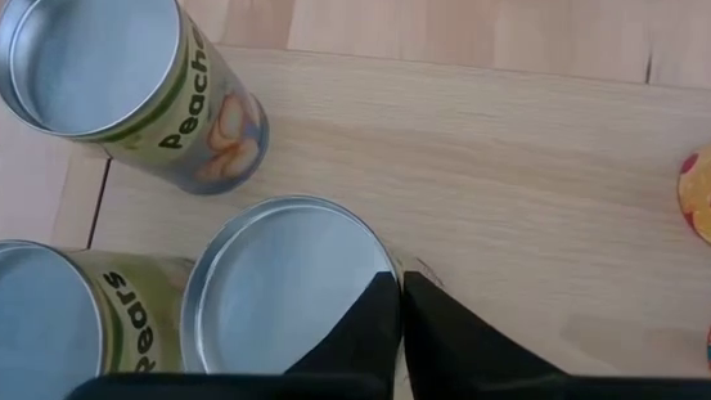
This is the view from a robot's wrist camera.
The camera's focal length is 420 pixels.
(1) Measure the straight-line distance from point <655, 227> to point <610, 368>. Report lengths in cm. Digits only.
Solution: 7.4
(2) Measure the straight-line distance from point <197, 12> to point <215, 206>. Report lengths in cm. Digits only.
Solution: 16.4
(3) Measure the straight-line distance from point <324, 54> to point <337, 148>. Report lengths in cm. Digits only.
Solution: 5.7
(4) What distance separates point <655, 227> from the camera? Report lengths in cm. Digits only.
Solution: 20.6
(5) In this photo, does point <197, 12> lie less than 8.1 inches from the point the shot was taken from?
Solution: Nope
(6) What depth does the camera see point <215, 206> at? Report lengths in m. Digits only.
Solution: 0.230
